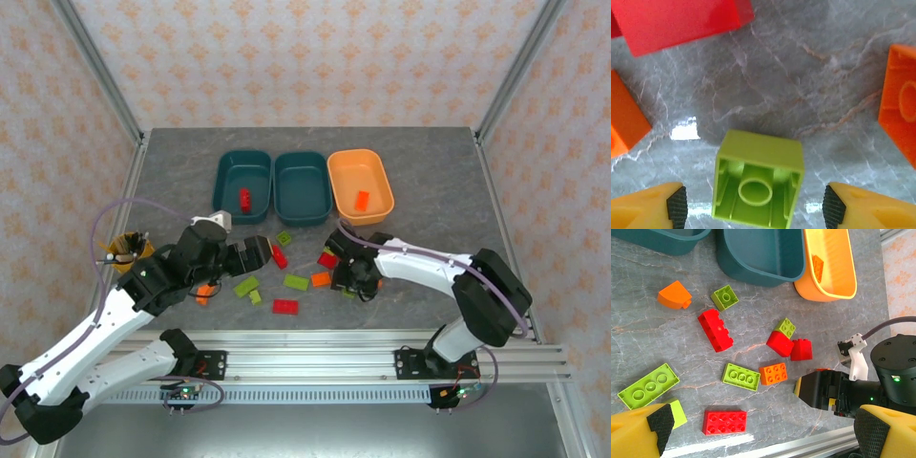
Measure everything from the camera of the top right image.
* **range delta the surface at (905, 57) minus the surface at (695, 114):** -0.9 inches
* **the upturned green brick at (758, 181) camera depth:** 3.9 inches
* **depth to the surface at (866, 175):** 4.4 inches
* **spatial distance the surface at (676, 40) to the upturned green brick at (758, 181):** 2.5 inches
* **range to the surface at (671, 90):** 4.0 inches
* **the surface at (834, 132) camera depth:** 4.0 inches
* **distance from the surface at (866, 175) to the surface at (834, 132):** 1.1 inches
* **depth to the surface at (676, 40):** 2.4 inches
